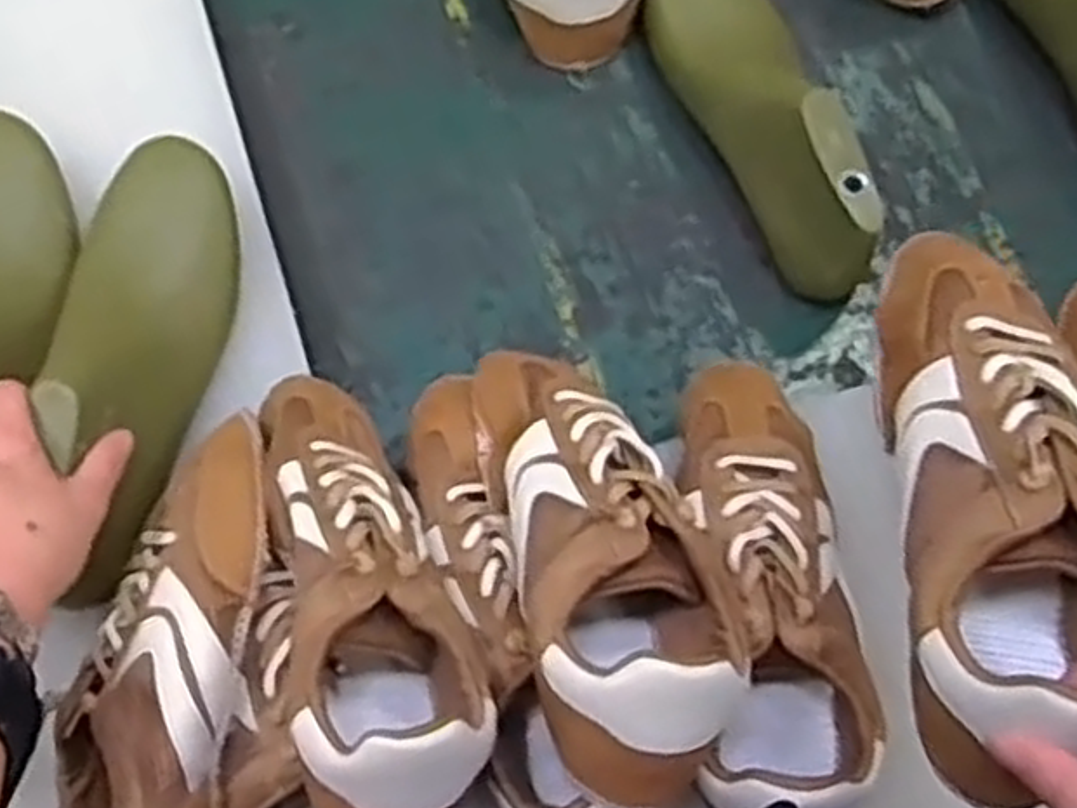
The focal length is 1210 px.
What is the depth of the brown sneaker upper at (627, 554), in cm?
56.0
